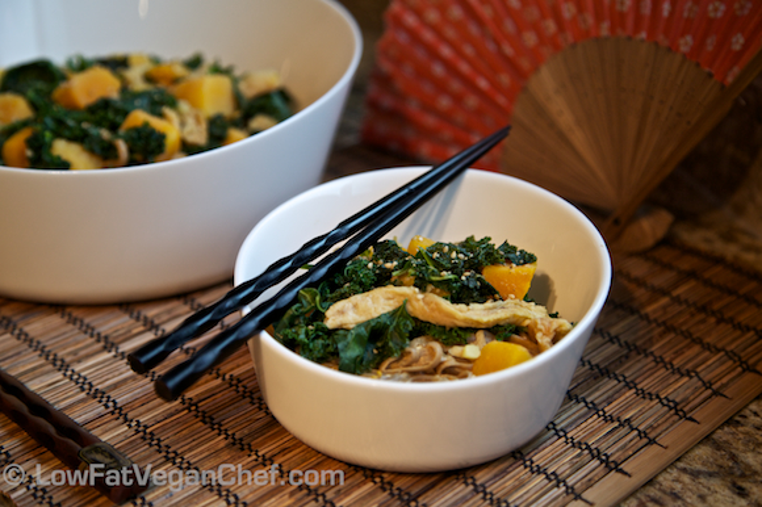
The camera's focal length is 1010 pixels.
Query: Depth of the steamed greens in bowl at (423, 313) from the viewer?
Result: 413 mm.
Query: Give me the range from the camera to the yellow squash cube at (208, 93).
Result: 584 mm.
Query: Could you estimate how far the butternut squash piece at (87, 88) is from the camera?
Result: 579 mm.
